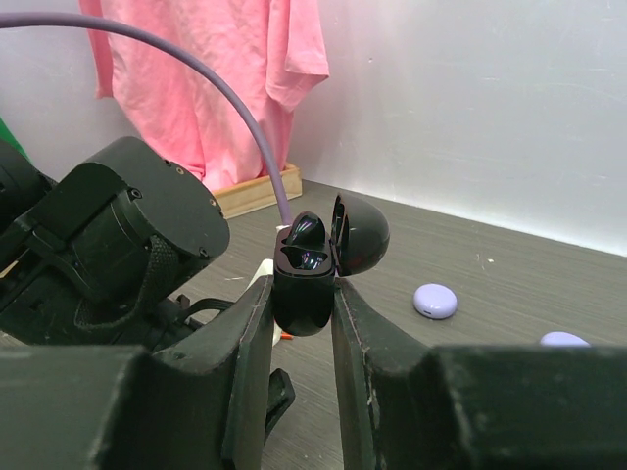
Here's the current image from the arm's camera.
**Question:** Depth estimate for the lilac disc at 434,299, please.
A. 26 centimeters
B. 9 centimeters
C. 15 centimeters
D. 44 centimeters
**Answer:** D

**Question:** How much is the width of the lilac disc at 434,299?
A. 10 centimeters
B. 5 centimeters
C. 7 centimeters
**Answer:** B

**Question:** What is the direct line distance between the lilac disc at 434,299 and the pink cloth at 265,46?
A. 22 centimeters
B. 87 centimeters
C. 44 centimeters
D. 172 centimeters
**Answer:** C

